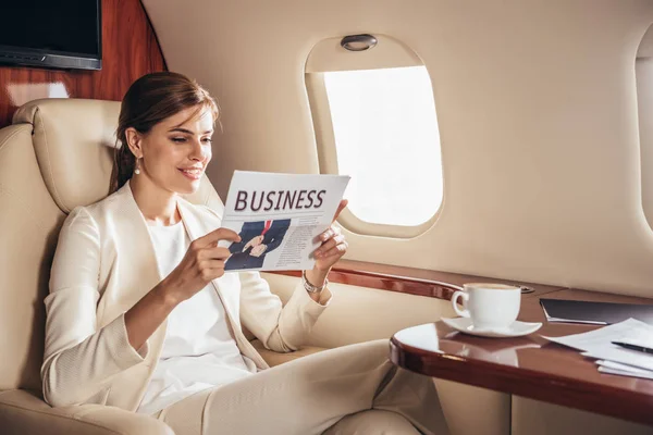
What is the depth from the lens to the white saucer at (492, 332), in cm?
129.2
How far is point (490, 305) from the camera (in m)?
1.266
